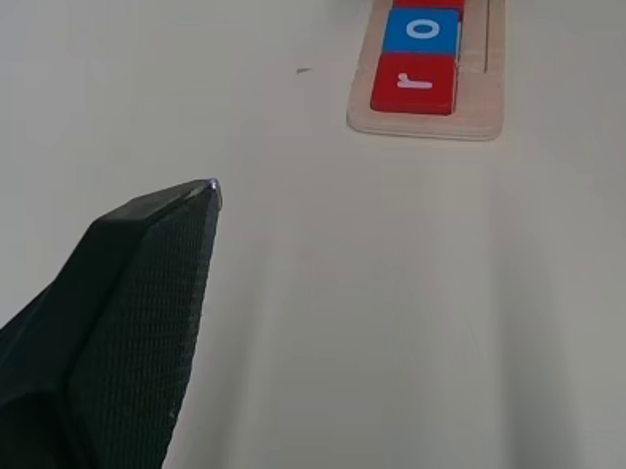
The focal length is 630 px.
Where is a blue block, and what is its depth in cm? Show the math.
Location: (415, 31)
Edge pixels: (387, 29), (458, 33)
Apparent span = √((458 - 387)² + (33 - 29)²) = 71 px
True span ≈ 3.0 cm
Depth = focal length × true span / apparent span = 630 × 3.0 / 71 = 26.6 cm
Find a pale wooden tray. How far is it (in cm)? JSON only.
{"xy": [479, 115], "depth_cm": 23.8}
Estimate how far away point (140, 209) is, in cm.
8.4
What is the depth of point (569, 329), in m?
0.18
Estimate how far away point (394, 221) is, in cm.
21.2
